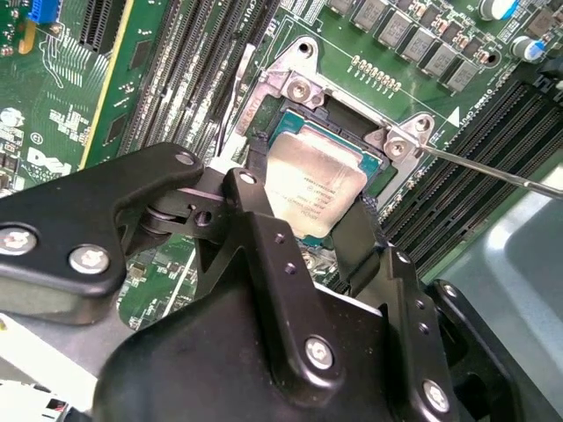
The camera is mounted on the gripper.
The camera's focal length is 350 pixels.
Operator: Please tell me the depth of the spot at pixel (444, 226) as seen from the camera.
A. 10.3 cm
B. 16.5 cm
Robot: B. 16.5 cm
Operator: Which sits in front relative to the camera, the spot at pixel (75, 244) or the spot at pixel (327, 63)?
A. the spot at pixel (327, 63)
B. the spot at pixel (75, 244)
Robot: B. the spot at pixel (75, 244)
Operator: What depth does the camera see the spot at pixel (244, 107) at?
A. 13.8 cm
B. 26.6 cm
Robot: A. 13.8 cm
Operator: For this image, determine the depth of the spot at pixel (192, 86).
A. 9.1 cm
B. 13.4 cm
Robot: B. 13.4 cm
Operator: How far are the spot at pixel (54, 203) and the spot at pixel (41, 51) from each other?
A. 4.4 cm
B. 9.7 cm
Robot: B. 9.7 cm
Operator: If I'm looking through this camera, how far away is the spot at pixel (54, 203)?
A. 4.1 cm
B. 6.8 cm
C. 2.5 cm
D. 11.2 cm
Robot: B. 6.8 cm
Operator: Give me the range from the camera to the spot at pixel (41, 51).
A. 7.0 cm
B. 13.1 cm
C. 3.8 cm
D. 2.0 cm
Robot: B. 13.1 cm
